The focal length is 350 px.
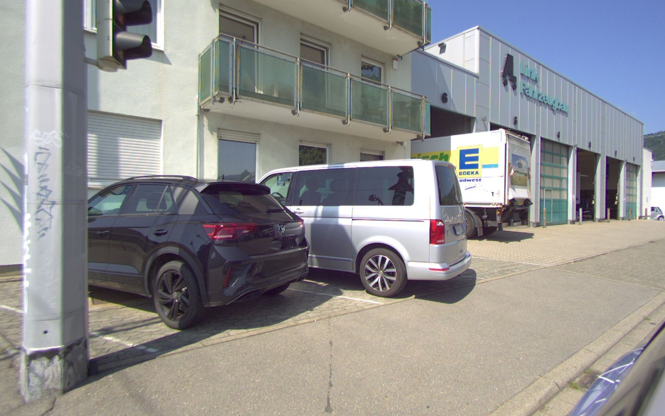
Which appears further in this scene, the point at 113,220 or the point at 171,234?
the point at 113,220

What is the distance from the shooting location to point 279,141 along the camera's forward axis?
350 inches

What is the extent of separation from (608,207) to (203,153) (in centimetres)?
3625

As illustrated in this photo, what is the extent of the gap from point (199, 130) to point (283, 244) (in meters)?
4.92

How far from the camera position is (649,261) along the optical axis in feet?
29.8

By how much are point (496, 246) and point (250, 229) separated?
30.3ft

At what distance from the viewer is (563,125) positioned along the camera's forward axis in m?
20.8

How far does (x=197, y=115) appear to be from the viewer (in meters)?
7.58

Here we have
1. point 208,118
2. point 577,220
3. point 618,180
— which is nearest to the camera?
point 208,118

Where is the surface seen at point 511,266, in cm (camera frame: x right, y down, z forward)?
(378, 119, 752)

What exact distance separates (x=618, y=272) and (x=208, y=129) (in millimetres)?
9295

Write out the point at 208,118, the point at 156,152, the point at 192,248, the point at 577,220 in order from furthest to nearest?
the point at 577,220 → the point at 208,118 → the point at 156,152 → the point at 192,248

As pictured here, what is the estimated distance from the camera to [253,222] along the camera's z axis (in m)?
3.62

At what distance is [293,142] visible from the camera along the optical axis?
361 inches

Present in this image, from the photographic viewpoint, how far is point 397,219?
193 inches

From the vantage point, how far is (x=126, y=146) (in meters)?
6.88

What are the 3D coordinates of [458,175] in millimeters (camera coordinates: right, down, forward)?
(1975, -486, 5544)

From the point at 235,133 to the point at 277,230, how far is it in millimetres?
5094

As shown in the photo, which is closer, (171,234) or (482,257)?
(171,234)

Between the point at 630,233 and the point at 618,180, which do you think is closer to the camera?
the point at 630,233

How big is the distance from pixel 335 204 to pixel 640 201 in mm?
38651

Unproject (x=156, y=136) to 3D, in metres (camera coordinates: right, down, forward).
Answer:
(-3.65, -1.43, 7.21)

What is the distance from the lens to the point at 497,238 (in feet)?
42.0
